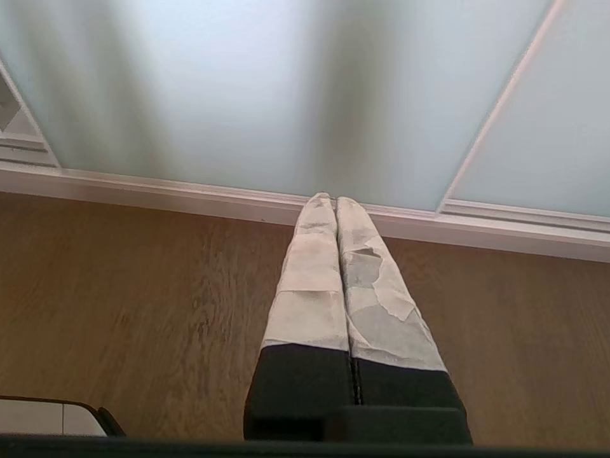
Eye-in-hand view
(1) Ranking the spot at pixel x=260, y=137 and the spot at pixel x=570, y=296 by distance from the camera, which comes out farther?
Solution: the spot at pixel x=570, y=296
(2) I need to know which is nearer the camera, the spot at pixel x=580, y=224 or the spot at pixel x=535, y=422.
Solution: the spot at pixel x=535, y=422
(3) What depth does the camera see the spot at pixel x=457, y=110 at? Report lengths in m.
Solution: 0.643 m
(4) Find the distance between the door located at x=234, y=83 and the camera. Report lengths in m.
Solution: 0.636 m
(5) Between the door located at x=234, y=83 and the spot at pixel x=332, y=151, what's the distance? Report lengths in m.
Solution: 0.208 m
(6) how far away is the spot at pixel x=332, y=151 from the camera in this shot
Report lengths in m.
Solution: 0.736 m
